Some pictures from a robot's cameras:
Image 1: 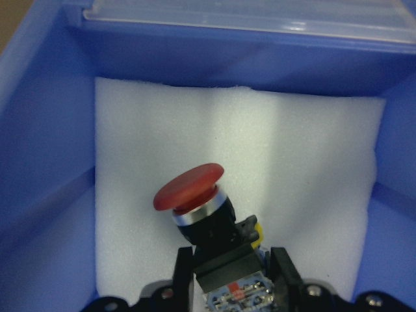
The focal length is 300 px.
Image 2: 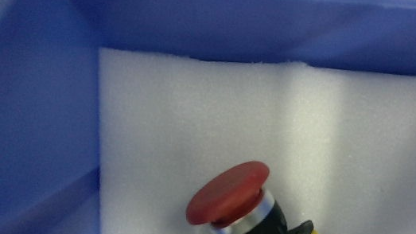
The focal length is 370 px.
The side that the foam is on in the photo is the right.
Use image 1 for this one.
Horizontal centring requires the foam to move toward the left.
